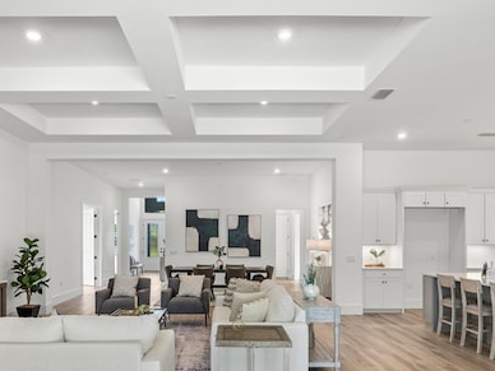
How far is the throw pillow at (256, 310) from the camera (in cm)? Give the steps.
Opposite edges: (241, 310), (268, 310)
Actual size ≈ 25.3 cm
Size in pixels = 268 - 241 = 27 px
Focal length ≈ 420 px
Distance from the camera = focal length · actual size / size in pixels = 420 · 25.3 / 27 = 393.6 cm
